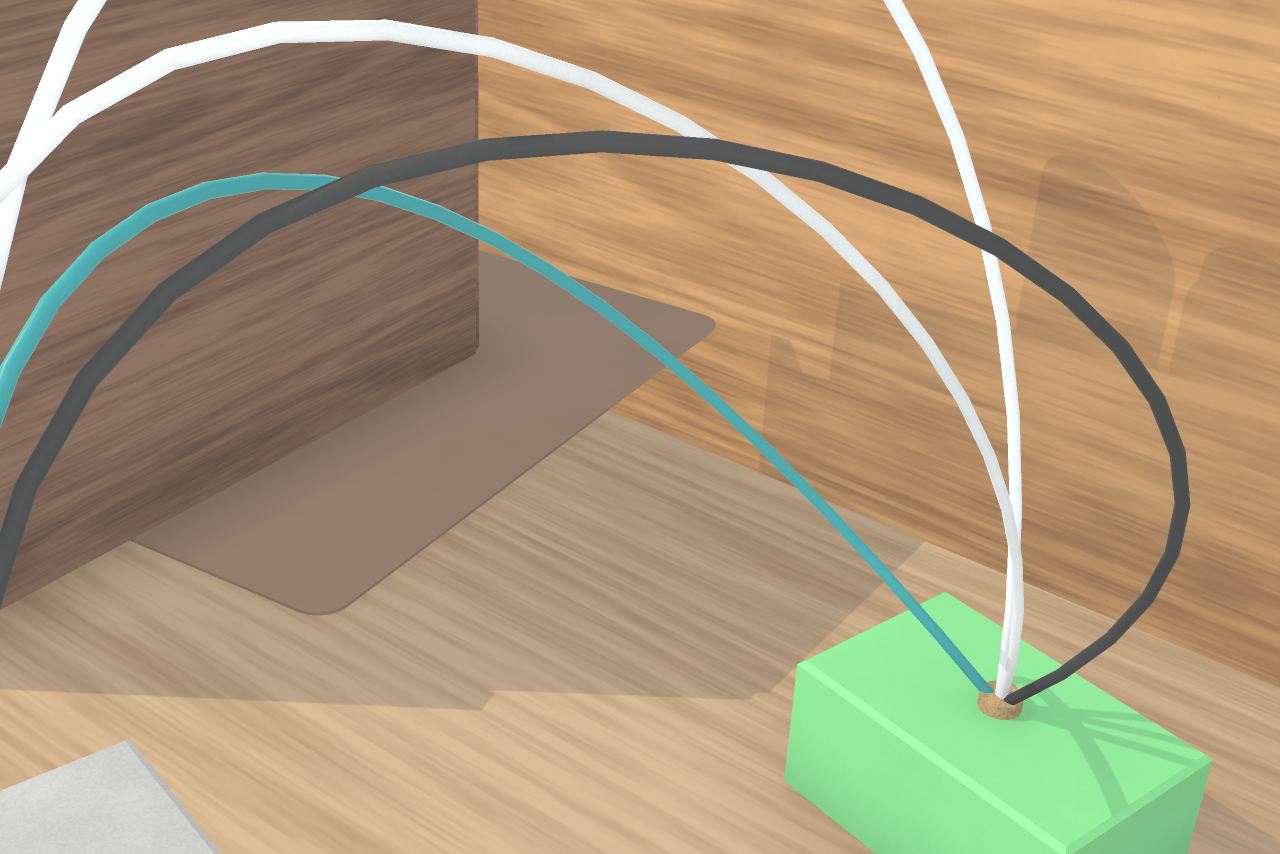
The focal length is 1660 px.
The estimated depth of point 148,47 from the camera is 0.64 m.
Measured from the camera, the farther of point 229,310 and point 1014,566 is point 229,310.
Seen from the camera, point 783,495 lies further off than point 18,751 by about 0.18 m.
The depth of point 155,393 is 0.70 m.
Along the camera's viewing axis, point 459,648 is 0.66 m out.
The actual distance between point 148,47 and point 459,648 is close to 0.26 m.
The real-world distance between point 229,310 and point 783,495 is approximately 0.26 m.
